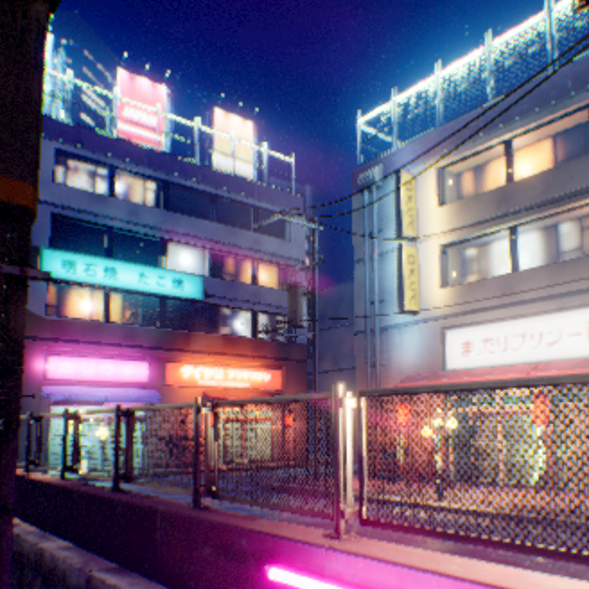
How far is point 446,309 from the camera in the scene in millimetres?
20065

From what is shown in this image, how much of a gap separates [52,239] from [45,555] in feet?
68.6

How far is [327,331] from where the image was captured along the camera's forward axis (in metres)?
40.4

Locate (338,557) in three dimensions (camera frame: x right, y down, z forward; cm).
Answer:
(34, 203, 423)

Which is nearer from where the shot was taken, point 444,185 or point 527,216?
point 527,216

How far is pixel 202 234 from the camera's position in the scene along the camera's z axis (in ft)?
101

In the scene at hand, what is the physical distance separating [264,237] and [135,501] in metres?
26.8

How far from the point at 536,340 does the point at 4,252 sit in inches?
592

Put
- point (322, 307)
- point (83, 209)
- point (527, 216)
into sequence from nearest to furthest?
1. point (527, 216)
2. point (83, 209)
3. point (322, 307)

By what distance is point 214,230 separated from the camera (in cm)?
3136

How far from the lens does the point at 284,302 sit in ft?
110

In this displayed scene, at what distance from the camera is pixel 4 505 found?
5503 mm

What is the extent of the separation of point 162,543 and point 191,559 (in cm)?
70

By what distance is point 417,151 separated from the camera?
22357 millimetres

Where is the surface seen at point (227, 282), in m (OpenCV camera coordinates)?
(-3.53, -0.51, 31.21)

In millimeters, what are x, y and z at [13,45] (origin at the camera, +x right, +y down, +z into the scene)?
(-3634, -3192, 8021)

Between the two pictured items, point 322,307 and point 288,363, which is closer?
point 288,363

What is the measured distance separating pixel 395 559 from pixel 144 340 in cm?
2512

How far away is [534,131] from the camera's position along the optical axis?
747 inches

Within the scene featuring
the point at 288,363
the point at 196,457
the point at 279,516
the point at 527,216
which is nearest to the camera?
the point at 196,457

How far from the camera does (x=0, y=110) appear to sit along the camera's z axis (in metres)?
7.75

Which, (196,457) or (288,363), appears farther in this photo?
(288,363)

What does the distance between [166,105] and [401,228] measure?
1807 cm
